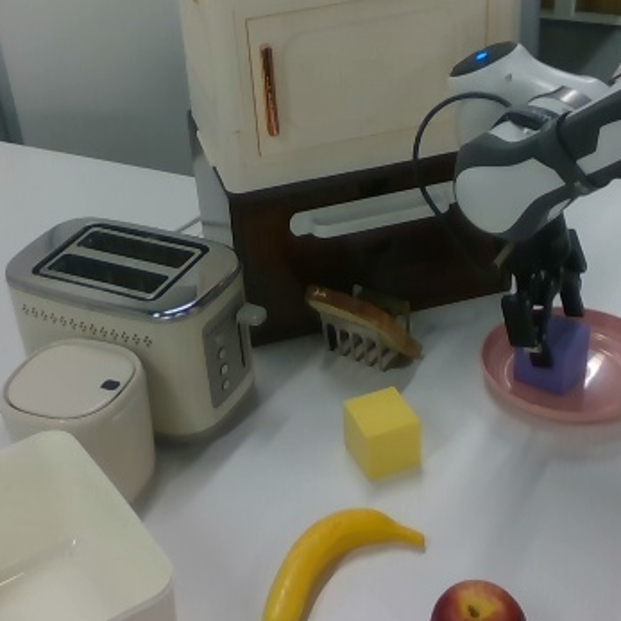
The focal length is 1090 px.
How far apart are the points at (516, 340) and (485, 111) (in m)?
0.256
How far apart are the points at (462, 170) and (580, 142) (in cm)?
13.0
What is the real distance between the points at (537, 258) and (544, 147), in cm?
25.0
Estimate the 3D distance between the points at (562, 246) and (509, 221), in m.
0.194
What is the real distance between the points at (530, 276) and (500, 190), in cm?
22.0
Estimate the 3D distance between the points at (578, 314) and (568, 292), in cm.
3.0
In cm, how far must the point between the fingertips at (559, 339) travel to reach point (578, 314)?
4.5
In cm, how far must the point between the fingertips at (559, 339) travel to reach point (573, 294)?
5.3
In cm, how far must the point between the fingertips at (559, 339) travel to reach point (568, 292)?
5.4
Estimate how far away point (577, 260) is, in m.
1.207
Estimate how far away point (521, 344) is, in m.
1.140
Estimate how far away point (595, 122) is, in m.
0.839
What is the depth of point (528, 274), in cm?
112.7
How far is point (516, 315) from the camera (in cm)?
112.8
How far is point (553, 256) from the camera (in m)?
1.116
